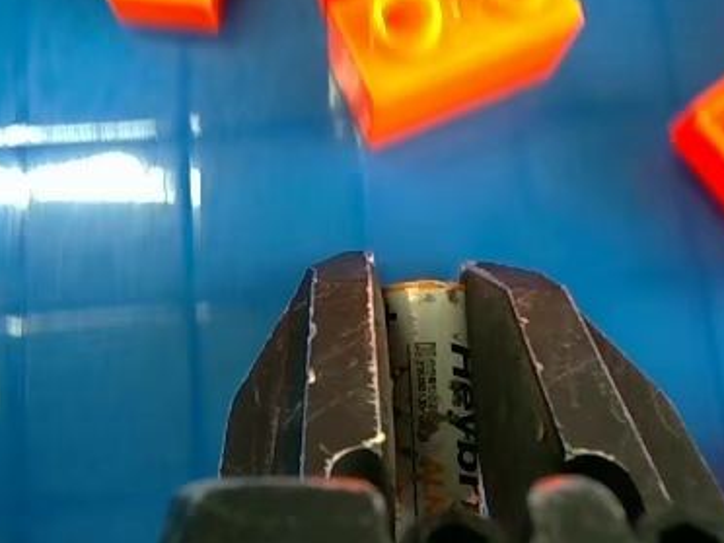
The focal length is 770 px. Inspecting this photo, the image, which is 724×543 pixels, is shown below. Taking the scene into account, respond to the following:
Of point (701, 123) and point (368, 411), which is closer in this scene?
point (368, 411)

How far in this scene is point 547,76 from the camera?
0.118 m

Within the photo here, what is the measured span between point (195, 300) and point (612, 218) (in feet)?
0.201

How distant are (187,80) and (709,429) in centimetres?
9.1

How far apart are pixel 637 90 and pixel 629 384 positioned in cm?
5.9

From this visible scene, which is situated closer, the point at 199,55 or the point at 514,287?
the point at 514,287

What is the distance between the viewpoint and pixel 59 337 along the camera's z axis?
0.355ft

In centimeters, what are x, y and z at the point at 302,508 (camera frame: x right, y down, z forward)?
(-0.5, 1.8, 6.0)

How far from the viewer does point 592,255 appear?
0.110m

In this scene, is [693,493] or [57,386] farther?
[57,386]

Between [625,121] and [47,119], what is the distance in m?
0.088

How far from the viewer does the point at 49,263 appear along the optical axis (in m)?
0.110

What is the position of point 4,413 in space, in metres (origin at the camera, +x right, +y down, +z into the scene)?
(-0.049, 0.020, 0.105)

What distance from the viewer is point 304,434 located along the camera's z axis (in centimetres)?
6.7

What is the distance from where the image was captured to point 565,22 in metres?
0.101

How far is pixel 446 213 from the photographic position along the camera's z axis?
110 millimetres

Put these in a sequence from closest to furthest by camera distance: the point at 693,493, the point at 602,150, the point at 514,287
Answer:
1. the point at 693,493
2. the point at 514,287
3. the point at 602,150

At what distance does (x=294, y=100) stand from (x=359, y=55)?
0.067 ft

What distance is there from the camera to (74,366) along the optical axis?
4.22 inches

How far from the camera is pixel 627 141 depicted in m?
0.116

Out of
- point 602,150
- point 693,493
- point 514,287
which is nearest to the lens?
point 693,493

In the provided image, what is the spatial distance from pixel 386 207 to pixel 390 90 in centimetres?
1.9

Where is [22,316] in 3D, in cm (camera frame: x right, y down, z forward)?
(-4.8, 0.6, 10.9)
